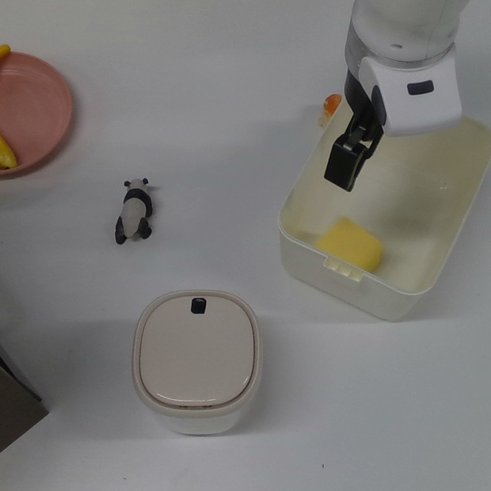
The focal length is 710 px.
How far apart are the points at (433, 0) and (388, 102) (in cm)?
9.3
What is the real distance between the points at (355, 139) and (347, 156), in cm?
1.7
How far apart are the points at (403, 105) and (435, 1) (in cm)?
9.1
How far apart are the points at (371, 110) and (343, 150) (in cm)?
4.7
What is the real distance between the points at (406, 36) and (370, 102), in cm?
9.9
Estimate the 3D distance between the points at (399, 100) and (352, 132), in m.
0.107
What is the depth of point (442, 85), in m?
0.573
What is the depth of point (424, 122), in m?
0.570
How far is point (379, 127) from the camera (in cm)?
68.8
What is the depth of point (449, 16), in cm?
52.2
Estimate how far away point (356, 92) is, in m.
0.639
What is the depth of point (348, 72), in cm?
64.0
